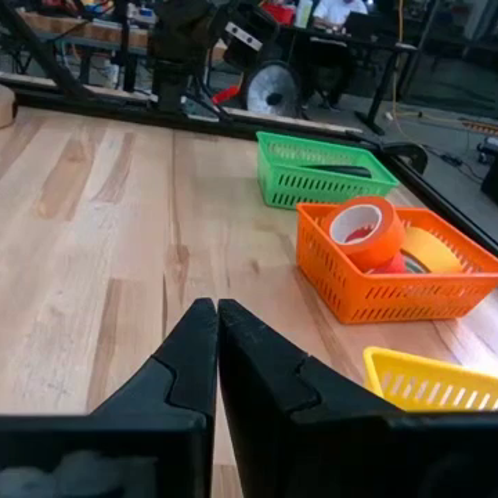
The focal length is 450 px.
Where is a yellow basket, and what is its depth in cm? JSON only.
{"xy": [423, 385], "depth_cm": 25.4}
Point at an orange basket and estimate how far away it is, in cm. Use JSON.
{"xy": [365, 298], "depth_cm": 33.9}
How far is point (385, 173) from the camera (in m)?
0.540
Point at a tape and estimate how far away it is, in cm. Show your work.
Pixel: (361, 227)
Endpoints: (346, 202), (391, 258)
Apparent span = sqrt((391 - 346)**2 + (258 - 202)**2) = 72 px
Actual span ~ 6.1 cm
Depth = focal length * actual span / apparent span = 450 * 6.1 / 72 = 38.1 cm
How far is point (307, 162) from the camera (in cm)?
61.4
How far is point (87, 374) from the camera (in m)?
0.277
